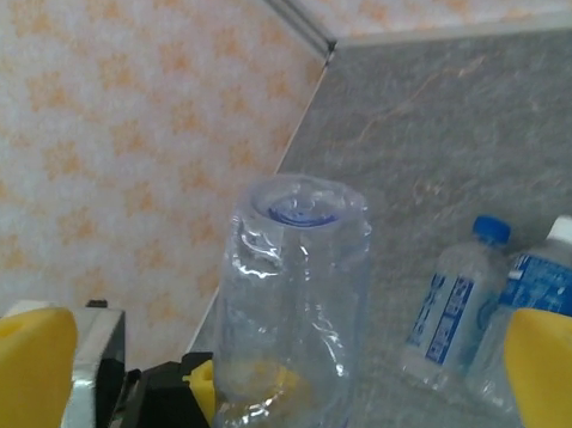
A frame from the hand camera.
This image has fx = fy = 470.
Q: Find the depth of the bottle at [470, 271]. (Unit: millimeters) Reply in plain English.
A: Around 410 mm.
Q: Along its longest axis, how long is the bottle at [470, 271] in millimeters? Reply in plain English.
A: Around 160 mm, longest side.
